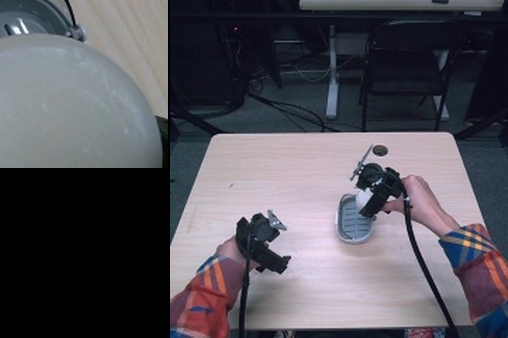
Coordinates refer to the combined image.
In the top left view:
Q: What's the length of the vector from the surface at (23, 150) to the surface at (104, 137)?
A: Measured in 3D, the distance from the surface at (23, 150) to the surface at (104, 137) is 2.0 cm.
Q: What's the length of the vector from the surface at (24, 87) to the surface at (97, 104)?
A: Measured in 3D, the distance from the surface at (24, 87) to the surface at (97, 104) is 1.8 cm.
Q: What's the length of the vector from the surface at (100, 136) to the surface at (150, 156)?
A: Measured in 3D, the distance from the surface at (100, 136) to the surface at (150, 156) is 1.5 cm.
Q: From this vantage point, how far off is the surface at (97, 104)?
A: The distance between the lens and the surface at (97, 104) is 7.6 cm.
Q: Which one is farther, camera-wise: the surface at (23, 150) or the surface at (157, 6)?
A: Between the surface at (23, 150) and the surface at (157, 6), the more distant from the lens is the surface at (157, 6).
